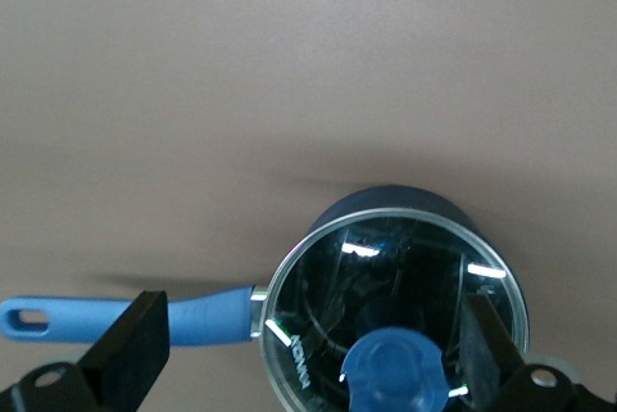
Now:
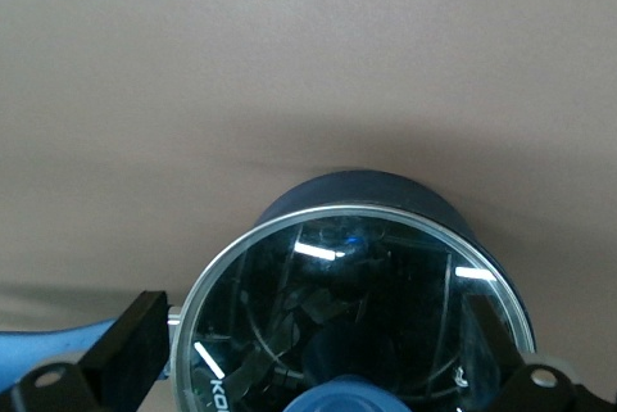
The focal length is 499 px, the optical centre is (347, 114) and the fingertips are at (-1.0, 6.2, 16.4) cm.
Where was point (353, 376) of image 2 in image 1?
[397, 326]
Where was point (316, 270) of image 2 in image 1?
[364, 258]
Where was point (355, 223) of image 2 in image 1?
[397, 222]
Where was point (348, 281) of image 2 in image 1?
[386, 266]
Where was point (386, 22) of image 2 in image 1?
[414, 72]
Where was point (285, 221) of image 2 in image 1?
[343, 221]
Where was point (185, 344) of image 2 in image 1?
[270, 313]
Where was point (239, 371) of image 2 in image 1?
[306, 339]
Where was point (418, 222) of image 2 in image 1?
[445, 223]
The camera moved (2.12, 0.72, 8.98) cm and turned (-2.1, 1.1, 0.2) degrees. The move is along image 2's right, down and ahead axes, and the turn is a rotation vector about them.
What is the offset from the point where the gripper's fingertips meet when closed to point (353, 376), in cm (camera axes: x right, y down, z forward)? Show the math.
Match in image 1: (397, 326)
Lens distortion: small
With the camera's turn undone = (397, 326) rotated by (2.1, -1.1, -0.2) degrees = (387, 304)
Disparity in y = 304 - 376 = -72 px
Pixels from centre = 304 - 114 = 190 px
Depth = (focal length · move down - pixels from centre · move ahead) / disparity = (499 · 0.72 - 190 · 8.98) / (-72) = (359.28 - 1706.2) / (-72) = -1346.92 / (-72) = 18.7 cm
Right of the camera = (x - centre x) · depth / focal length = (353 - 347) · 18.7 / 499 = 0.2 cm
Down from the camera = (y - centre y) · depth / focal length = (376 - 114) · 18.7 / 499 = 9.8 cm
From the fingertips = (right, down, depth) - fingertips = (0.2, 9.8, 18.7) - (-1.0, 6.2, 16.4) = (1.2, 3.6, 2.3) cm
Between the fingers? no
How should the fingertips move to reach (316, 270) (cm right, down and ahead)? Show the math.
Match in image 1: (364, 258)
Lens distortion: small
With the camera's turn undone = (364, 258) rotated by (2.1, -1.1, -0.2) degrees = (355, 238)
Disparity in x = 355 - 316 = 39 px
Pixels from centre = 355 - 347 = 8 px
Depth = (focal length · move right - pixels from centre · move ahead) / disparity = (499 · 2.12 - 8 · 8.98) / 39 = (1057.88 - 71.84) / 39 = 986.04 / 39 = 25.3 cm
Right of the camera = (x - centre x) · depth / focal length = (316 - 347) · 25.3 / 499 = -1.6 cm
Down from the camera = (y - centre y) · depth / focal length = (270 - 114) · 25.3 / 499 = 7.9 cm
From the fingertips = (right, down, depth) - fingertips = (-1.6, 7.9, 25.3) - (-1.0, 6.2, 16.4) = (-0.6, 1.7, 8.9) cm
Between the fingers? no
